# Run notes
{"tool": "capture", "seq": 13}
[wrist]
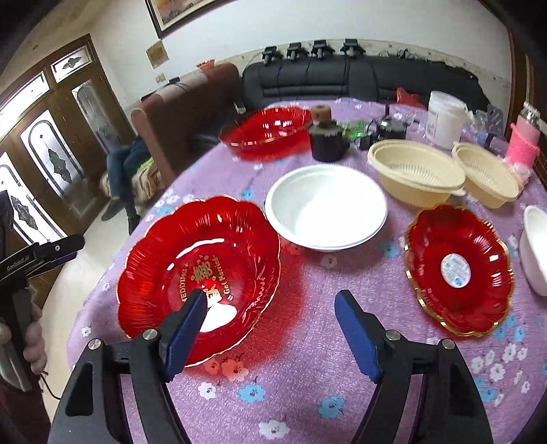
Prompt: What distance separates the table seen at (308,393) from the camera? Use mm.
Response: 142 mm

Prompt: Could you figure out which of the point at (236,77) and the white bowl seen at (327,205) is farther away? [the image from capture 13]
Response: the point at (236,77)

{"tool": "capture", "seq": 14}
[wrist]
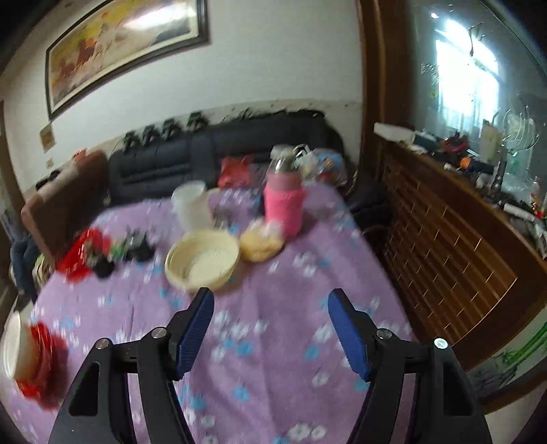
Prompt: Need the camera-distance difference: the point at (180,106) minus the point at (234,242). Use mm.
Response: 898 mm

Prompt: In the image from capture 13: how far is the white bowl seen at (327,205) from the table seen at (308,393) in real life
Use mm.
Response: 215 mm

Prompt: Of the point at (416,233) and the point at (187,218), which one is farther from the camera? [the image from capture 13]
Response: the point at (187,218)

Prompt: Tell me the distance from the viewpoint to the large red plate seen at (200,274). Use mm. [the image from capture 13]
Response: 246 mm

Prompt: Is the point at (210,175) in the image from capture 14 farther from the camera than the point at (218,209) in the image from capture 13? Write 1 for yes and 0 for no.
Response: 1

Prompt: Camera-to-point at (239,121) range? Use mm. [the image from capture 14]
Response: 1347 mm

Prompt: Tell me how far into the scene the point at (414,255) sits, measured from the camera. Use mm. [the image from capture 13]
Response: 177 mm

